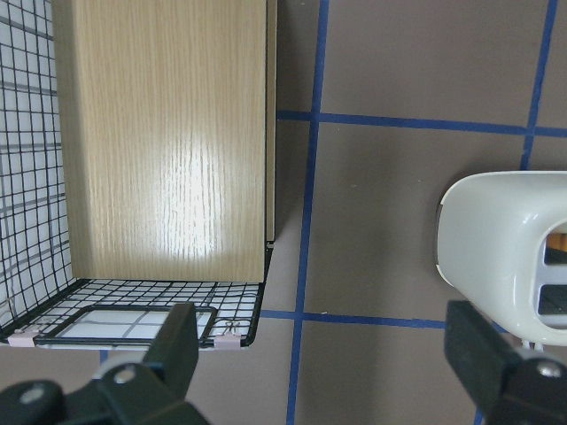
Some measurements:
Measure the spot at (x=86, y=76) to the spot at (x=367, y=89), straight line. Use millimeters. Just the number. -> 294
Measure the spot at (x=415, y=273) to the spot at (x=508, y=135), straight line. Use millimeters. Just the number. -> 189
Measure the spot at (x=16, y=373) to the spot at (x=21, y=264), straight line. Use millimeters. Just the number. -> 206
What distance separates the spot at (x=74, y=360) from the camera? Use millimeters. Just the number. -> 492
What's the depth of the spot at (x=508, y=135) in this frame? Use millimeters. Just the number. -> 464
